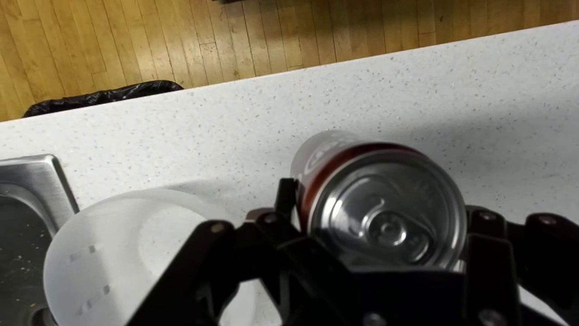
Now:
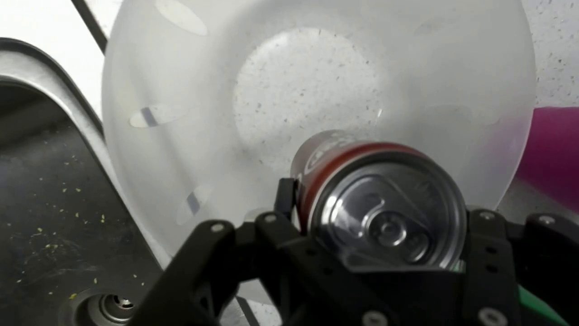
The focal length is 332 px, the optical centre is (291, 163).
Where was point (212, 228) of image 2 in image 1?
on the gripper
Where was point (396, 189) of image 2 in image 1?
moved
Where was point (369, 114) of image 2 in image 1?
hidden
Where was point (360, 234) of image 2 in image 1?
moved
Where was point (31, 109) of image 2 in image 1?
[7, 208]
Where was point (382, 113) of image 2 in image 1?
hidden
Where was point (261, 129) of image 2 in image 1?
[138, 246]
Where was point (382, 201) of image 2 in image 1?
moved
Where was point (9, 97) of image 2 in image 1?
out of view
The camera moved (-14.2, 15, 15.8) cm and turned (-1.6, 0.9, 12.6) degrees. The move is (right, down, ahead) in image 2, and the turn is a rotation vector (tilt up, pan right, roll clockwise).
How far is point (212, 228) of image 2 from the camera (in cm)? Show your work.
Same point in image 1: it moves with the camera, so can't triangulate
Estimated depth ≈ 11.5 cm
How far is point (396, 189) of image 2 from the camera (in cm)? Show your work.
Same point in image 1: it moved, so can't triangulate
Estimated depth ≈ 11.6 cm
